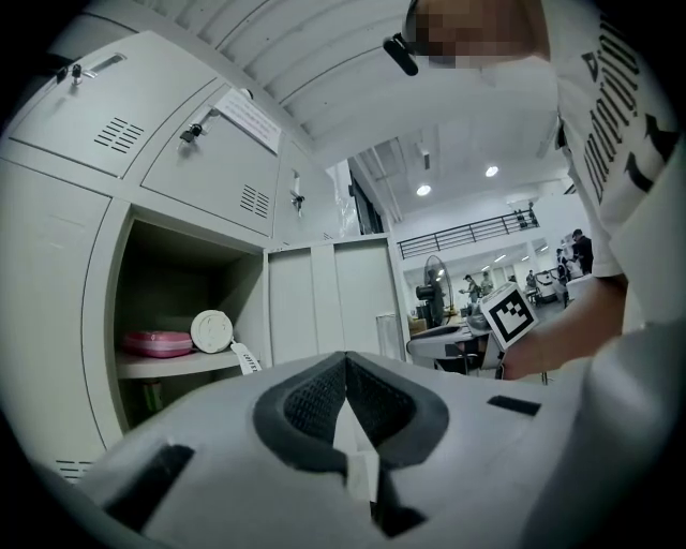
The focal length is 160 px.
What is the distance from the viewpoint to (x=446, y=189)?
4979 mm

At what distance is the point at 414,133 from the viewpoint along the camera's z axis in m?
3.157

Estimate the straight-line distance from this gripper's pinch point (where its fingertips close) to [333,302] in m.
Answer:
0.172

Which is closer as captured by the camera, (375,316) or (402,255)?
(375,316)

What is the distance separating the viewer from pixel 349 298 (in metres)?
0.281

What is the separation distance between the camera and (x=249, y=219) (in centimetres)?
28.5

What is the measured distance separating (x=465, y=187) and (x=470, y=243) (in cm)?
217.6

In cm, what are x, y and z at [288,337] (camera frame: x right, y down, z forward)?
(-10.0, 11.8, 27.8)

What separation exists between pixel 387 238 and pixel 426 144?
16.846 feet

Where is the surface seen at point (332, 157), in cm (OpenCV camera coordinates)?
(-9.7, -109.9, 133.2)

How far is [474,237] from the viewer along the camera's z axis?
16.135 ft

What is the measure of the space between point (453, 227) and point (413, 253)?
1.871m

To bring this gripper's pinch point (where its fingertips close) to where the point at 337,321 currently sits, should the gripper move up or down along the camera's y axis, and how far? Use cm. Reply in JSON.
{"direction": "down", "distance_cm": 2.9}

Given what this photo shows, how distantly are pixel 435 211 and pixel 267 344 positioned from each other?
710.8 cm

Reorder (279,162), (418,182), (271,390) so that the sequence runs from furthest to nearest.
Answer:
1. (418,182)
2. (279,162)
3. (271,390)

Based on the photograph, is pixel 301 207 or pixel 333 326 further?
pixel 301 207

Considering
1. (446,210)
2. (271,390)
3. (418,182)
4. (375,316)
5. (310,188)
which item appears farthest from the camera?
(446,210)

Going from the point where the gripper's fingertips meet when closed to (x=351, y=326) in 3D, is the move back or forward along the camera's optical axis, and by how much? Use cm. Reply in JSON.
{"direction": "forward", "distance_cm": 15.9}

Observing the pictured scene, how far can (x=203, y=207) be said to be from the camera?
20.3cm

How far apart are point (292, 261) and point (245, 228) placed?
0.358 feet

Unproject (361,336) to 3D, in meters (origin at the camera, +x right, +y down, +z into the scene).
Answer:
(0.032, 0.107, 0.264)

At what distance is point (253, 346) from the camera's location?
1.019 ft

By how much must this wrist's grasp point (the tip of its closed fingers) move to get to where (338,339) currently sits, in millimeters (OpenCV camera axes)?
(-16, 60, 156)

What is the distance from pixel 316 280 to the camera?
0.953 feet

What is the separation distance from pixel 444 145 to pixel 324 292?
18.189 feet

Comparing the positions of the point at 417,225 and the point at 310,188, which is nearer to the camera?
the point at 310,188

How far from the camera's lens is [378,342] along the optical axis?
0.258m
